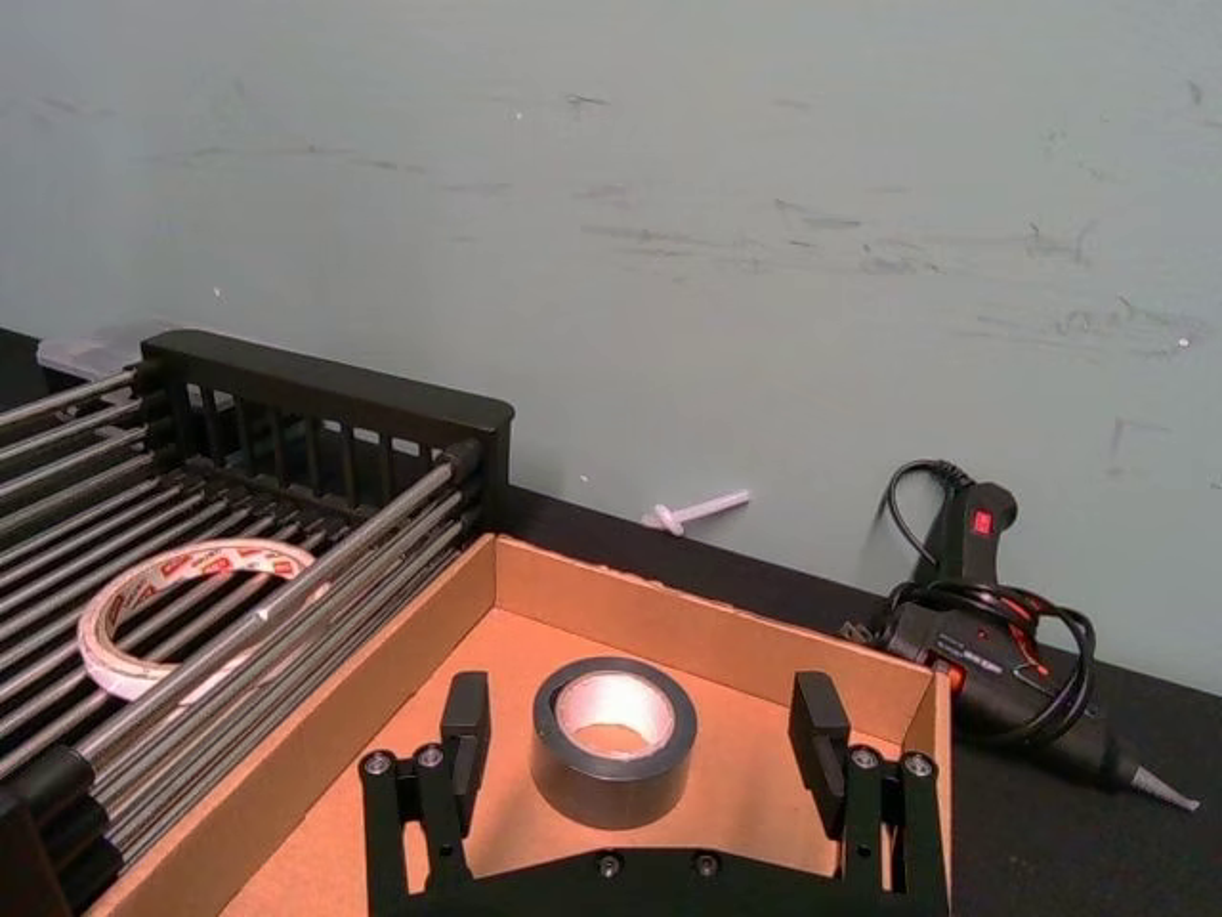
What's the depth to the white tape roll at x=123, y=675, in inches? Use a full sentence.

The white tape roll at x=123, y=675 is at a depth of 10.8 inches.

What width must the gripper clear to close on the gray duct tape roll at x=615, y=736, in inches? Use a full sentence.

The estimated width of the gray duct tape roll at x=615, y=736 is 2.2 inches.

